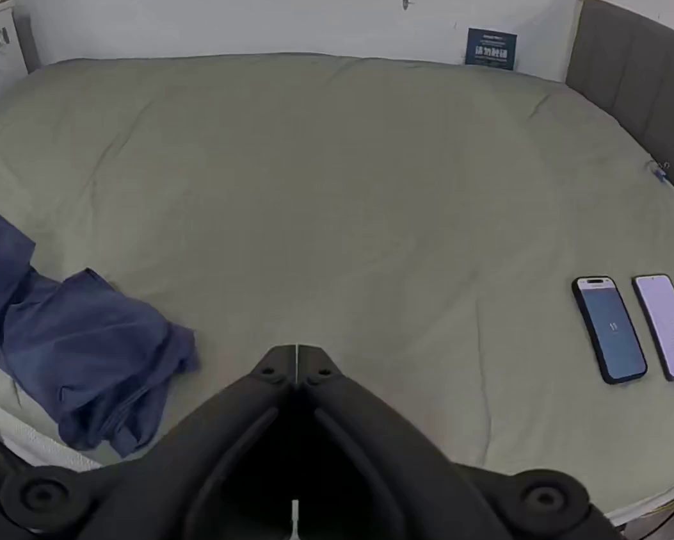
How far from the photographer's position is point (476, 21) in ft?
3.069

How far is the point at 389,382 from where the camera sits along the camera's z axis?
34.8 cm

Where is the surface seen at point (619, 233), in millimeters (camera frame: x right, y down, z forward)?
(451, -31, 473)

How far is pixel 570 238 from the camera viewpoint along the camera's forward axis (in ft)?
1.553

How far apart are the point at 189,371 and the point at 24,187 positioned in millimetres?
511

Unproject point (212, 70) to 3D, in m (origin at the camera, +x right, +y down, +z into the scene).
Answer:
(-0.355, -0.559, 0.884)

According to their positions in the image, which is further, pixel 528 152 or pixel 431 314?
pixel 528 152

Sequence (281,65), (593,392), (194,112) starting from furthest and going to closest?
(281,65)
(194,112)
(593,392)

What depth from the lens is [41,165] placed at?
53.6 centimetres

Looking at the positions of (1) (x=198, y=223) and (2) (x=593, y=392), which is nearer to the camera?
(2) (x=593, y=392)

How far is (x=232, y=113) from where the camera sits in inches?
27.08

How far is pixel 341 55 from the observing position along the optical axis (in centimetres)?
106.3

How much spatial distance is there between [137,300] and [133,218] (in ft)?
0.500

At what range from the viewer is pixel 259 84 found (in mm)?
800

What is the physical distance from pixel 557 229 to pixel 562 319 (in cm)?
16.0

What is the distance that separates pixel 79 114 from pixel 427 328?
896 millimetres

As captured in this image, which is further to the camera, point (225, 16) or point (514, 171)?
point (225, 16)

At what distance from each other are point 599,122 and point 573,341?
64.0cm

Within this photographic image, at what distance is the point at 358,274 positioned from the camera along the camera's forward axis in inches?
16.95

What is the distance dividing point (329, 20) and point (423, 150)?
2.328ft

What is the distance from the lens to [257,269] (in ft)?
1.393

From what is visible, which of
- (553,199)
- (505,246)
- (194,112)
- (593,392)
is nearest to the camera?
(593,392)

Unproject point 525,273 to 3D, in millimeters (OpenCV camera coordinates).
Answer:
(243, 14, 437)
